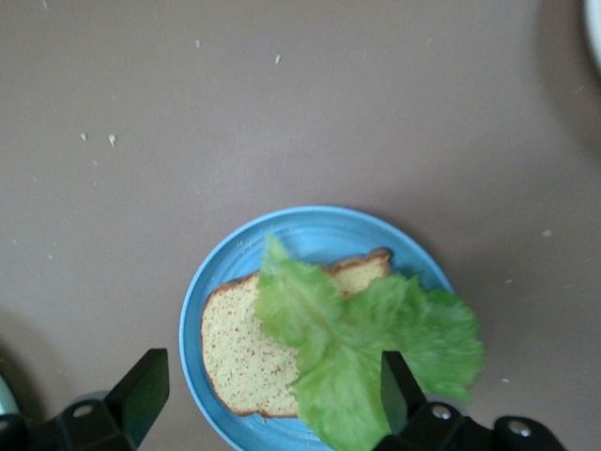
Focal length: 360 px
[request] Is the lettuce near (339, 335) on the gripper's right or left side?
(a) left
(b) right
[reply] b
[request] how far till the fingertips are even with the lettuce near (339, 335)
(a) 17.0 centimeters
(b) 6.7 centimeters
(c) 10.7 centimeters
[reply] b
